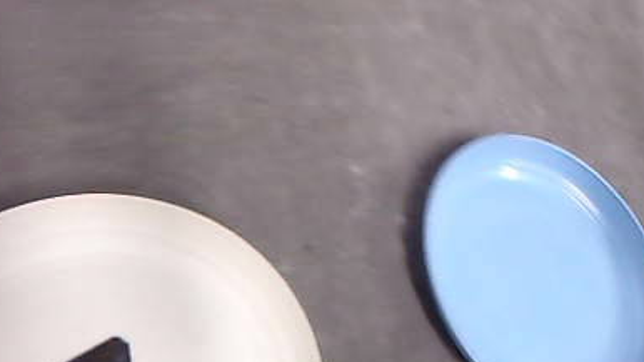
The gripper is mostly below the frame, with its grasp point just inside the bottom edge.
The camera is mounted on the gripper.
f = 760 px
What side-to-side motion aligns the claw with the blue plate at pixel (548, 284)?
Right by 9.1 centimeters.
Would the blue plate remain out ahead of the end effector after it moves 50 centimeters forward? Reply YES or NO.
NO.
